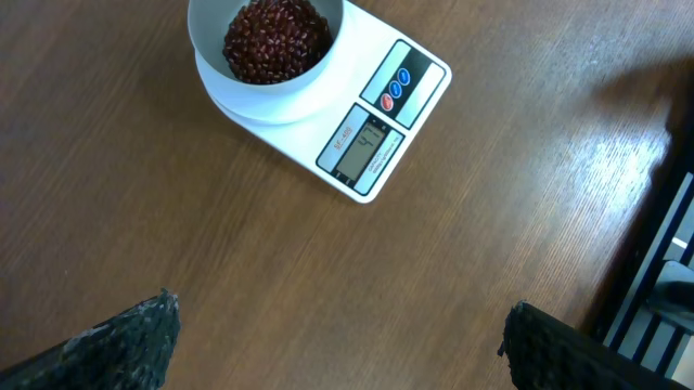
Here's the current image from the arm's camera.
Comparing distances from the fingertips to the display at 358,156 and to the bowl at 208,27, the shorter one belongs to the display.
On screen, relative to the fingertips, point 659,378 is lower.
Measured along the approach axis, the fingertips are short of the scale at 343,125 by 243 mm.
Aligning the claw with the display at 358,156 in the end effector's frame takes 10 mm to the right and 36 mm down.
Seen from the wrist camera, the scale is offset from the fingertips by 4 mm to the left.
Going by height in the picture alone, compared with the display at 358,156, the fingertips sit lower.
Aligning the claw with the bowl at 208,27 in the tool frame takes 112 mm to the left and 70 mm up.
